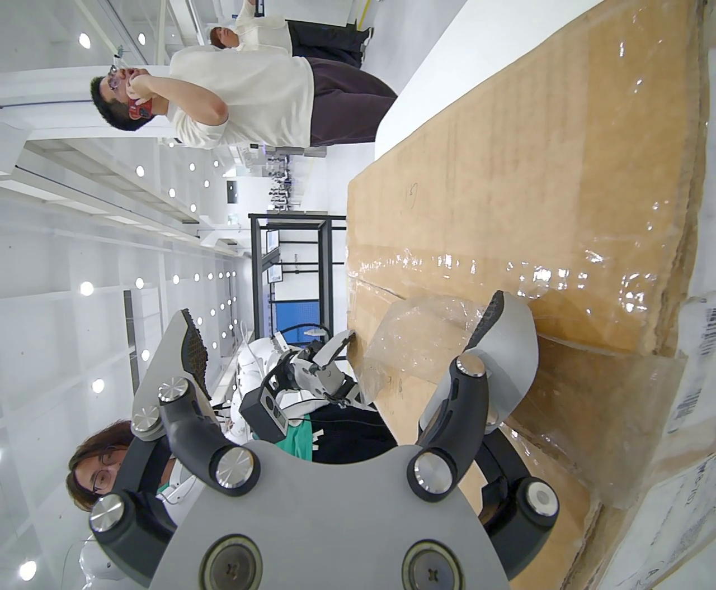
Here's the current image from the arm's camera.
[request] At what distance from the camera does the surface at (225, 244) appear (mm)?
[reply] 6178 millimetres.
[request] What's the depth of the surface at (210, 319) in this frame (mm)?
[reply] 6019 millimetres.
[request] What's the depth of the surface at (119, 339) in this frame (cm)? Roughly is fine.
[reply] 403 centimetres.
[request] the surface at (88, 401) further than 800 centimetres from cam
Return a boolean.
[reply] False
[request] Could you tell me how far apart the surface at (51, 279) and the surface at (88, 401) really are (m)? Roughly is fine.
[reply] 1.70 metres.
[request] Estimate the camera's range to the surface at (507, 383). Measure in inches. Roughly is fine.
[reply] 3 inches.
